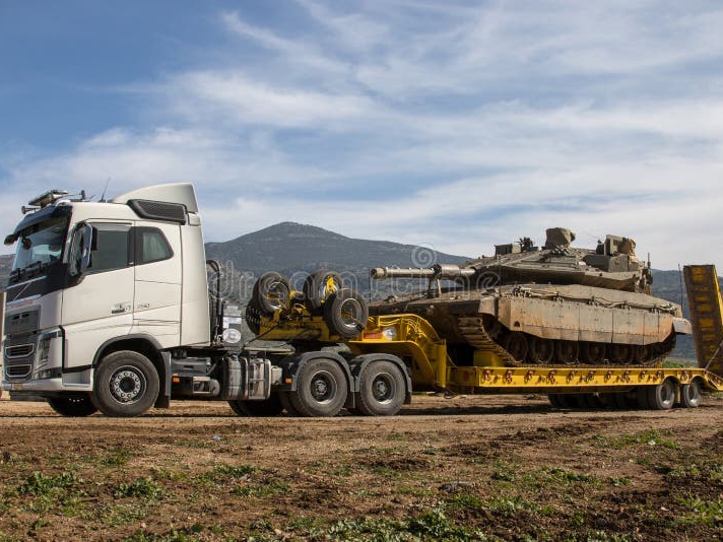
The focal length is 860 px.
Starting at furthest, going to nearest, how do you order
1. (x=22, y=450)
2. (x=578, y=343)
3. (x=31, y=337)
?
(x=578, y=343)
(x=31, y=337)
(x=22, y=450)

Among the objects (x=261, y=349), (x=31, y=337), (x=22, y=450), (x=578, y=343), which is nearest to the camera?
(x=22, y=450)

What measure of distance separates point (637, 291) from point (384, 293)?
24.9 feet

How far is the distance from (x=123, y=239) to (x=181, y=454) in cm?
517

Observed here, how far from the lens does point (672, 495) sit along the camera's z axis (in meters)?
8.14

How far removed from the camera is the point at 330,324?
55.6 feet

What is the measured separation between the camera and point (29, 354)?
13713mm

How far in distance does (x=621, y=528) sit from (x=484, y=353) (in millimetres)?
12475

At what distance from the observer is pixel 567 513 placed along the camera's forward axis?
23.9ft

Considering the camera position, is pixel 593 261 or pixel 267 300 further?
pixel 593 261

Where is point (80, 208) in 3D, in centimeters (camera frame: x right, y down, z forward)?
(-455, -101, 1398)

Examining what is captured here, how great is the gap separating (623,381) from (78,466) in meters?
16.2

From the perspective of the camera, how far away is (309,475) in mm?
8702

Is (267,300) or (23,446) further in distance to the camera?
(267,300)

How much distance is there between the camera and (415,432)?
13126 mm

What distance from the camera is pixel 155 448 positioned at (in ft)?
33.9

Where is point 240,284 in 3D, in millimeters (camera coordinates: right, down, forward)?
(-2299, 260, 16357)

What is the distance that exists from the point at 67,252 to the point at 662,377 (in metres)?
16.1

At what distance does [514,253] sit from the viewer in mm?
23099

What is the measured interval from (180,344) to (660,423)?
29.2 feet

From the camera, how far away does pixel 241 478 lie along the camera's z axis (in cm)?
841

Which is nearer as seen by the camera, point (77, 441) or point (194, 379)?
point (77, 441)

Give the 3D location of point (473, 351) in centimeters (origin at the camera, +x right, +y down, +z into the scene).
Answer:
(260, 187, 2000)
